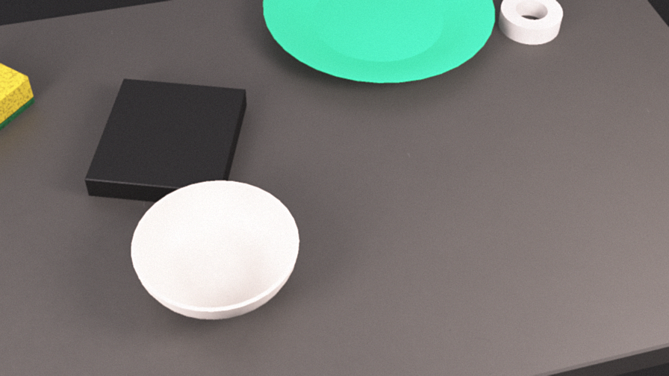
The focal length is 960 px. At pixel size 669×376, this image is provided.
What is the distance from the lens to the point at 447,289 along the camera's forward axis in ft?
2.46

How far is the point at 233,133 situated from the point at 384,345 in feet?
0.78

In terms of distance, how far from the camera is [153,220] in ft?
2.46

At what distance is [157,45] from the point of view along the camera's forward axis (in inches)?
37.07

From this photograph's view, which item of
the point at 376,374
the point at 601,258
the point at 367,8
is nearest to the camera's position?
the point at 376,374

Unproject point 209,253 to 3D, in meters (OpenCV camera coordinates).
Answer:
(-0.100, 0.052, 0.765)

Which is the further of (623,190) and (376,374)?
(623,190)

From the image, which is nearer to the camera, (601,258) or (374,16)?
(601,258)

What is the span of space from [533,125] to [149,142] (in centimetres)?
34.4

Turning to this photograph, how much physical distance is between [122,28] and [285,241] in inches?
13.28

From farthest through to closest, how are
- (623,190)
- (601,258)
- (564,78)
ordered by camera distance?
(564,78)
(623,190)
(601,258)

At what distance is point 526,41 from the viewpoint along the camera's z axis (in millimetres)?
951

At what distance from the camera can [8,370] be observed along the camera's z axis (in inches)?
27.38

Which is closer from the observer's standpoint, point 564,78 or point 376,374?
point 376,374

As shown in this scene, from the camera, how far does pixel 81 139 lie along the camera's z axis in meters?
0.85

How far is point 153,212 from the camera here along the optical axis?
2.445 feet

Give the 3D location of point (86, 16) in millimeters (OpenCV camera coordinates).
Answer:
(-250, -173, 969)

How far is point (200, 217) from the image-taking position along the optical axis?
77.3 cm

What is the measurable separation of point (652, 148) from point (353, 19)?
0.32 m

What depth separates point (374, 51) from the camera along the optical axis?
0.93m

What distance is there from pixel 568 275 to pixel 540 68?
0.25 m

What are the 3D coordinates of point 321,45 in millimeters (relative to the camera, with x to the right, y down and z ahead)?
(-13, -140, 936)

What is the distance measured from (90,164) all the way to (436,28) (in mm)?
371
